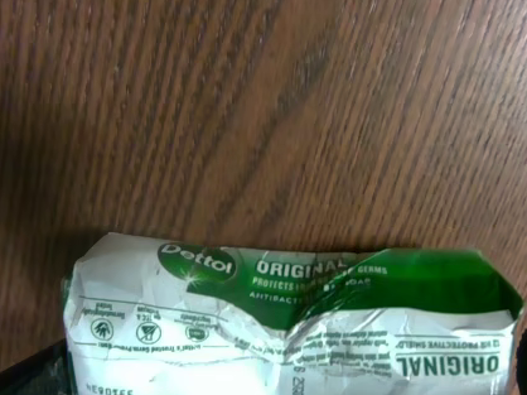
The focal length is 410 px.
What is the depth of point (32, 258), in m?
0.106
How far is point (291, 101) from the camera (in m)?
0.096
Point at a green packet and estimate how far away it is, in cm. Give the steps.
Pixel: (235, 341)
Endpoints: (66, 333), (513, 339)
Apparent span = √((513 − 66)² + (339 − 333)²) = 447 px
Actual span ≈ 8.2 cm
Distance = focal length × actual span ÷ apparent span = 410 × 8.2 ÷ 447 = 7.5 cm
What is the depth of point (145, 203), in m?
0.102
